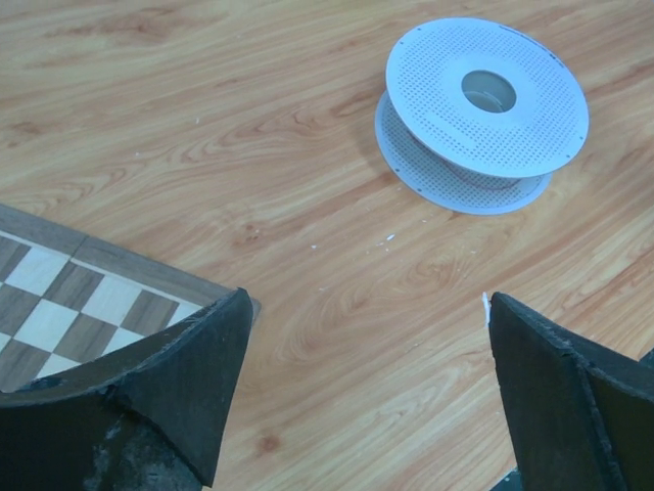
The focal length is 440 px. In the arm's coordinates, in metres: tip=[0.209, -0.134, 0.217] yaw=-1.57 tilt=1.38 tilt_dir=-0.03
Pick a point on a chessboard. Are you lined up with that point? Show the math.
Chessboard: pixel (47, 297)
Going straight down, the gripper lands at: (333, 401)
Gap right in the image ≈ -0.207 m
Gap up in the image ≈ 0.060 m
Image right, in the arm's axes = (cos(yaw), sin(yaw)) = (cos(-1.57), sin(-1.57)) = (0.001, -1.000)
Image up, in the arm's axes = (-sin(yaw), cos(yaw)) = (1.000, 0.001)
Move = gap right × image right + gap up × image up = -0.207 × (0.001, -1.000) + 0.060 × (1.000, 0.001) = (0.060, 0.207) m
Target = tip + move = (0.209, -0.134) + (0.060, 0.207) = (0.269, 0.073) m
Length of the move = √(0.060² + 0.207²) = 0.216 m
Lined up (within 0.02 m)? 0.216 ≥ 0.02, so no
